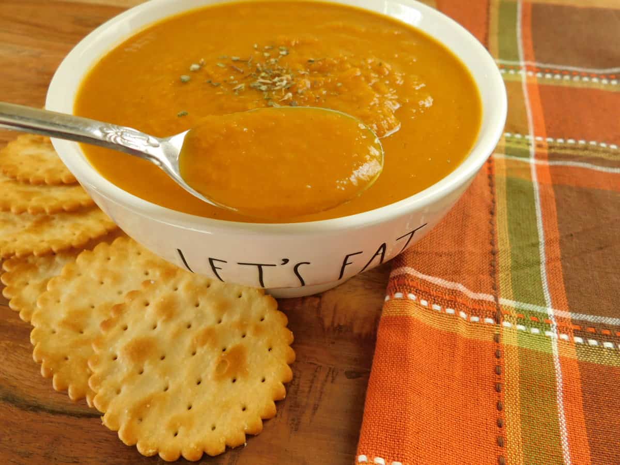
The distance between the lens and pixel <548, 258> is 289 millimeters.
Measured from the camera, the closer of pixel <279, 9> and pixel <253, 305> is pixel <253, 305>.
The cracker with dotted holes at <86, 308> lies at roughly 271 millimeters from the camera.
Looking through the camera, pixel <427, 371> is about 253 millimeters away.
